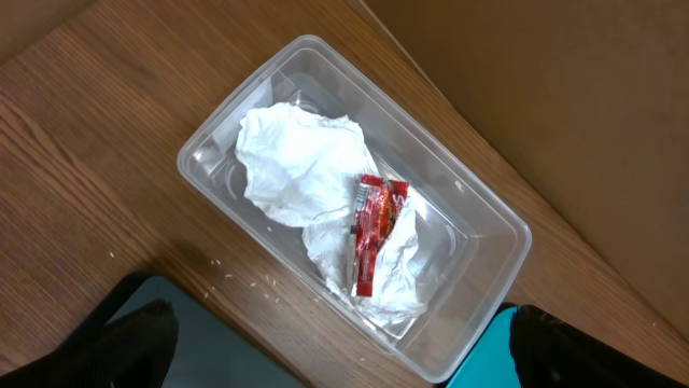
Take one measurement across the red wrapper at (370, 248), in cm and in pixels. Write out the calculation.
Physical size ≈ 13.2 cm
Endpoints: (361, 295), (384, 180)
Size in the image = √((384 - 361)² + (295 - 180)²) = 117 px
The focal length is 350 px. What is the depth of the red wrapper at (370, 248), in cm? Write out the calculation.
Distance = focal length · physical size / size in the image = 350 · 13.2 / 117 = 39.5 cm
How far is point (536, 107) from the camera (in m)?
0.404
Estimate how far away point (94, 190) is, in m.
0.373
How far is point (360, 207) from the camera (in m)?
0.397
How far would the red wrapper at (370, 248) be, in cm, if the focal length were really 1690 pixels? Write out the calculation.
Distance = focal length · physical size / size in the image = 1690 · 13.2 / 117 = 190.7 cm
